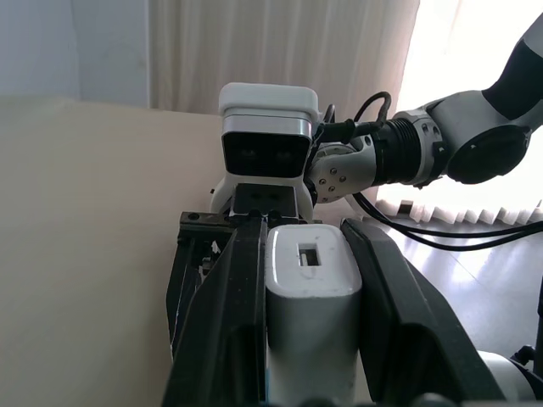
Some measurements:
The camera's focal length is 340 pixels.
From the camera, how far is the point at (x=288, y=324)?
approx. 7.2 centimetres
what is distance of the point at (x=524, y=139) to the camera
approx. 26.0 centimetres
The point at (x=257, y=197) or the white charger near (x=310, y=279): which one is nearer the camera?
the white charger near (x=310, y=279)
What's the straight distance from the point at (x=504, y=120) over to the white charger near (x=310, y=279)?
approx. 27.2 centimetres
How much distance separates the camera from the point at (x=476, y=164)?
approx. 27.6 centimetres
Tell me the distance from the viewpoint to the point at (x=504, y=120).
approx. 26.2 centimetres
